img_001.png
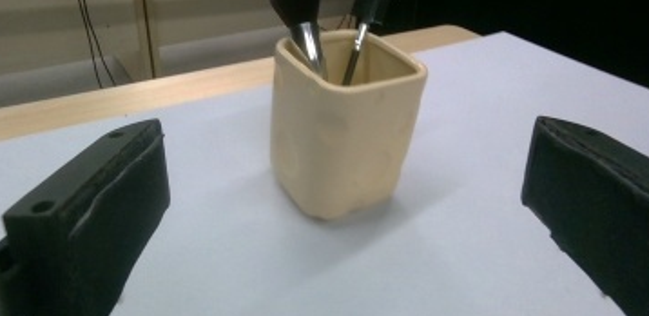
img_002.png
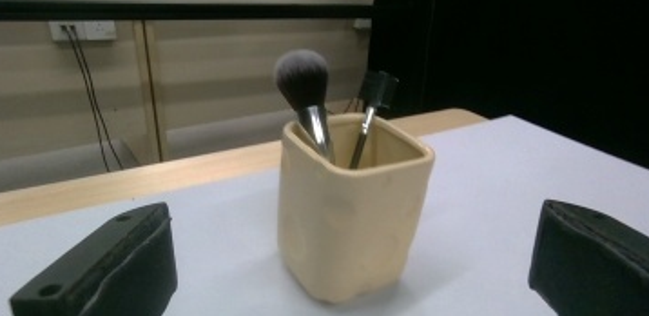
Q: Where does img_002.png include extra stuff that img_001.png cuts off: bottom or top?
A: top
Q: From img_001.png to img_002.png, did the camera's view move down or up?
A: up
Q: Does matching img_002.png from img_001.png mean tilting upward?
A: yes
